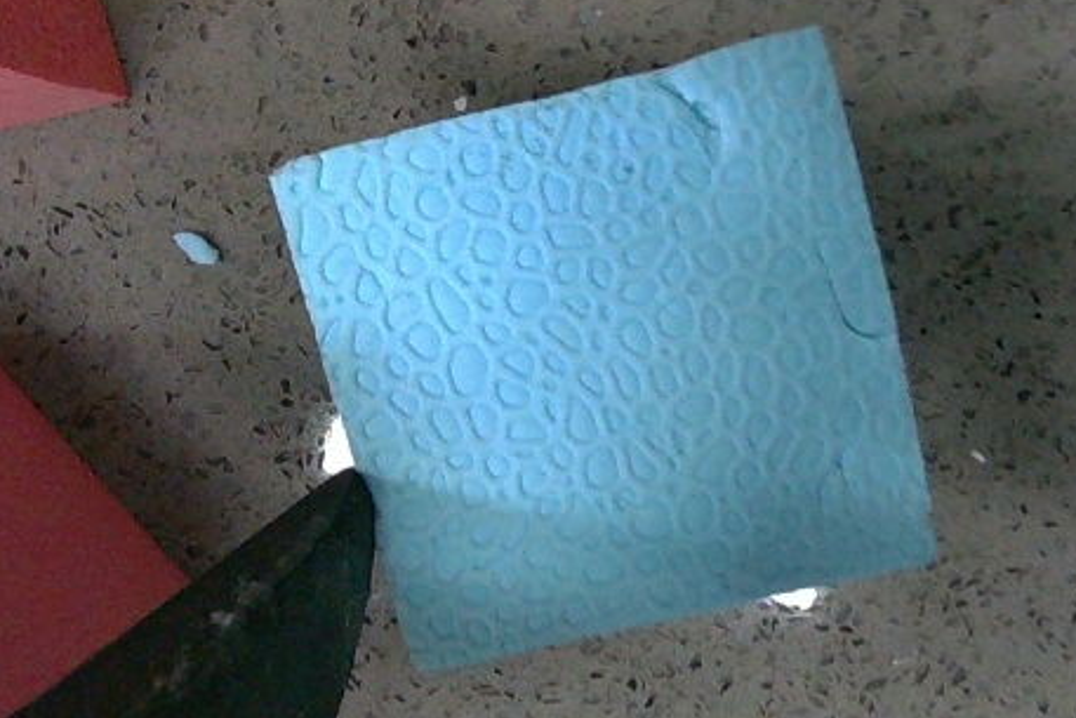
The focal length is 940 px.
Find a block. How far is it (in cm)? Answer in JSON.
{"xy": [603, 311], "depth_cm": 9.5}
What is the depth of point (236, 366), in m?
0.152
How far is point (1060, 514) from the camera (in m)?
0.165
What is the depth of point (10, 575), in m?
0.121
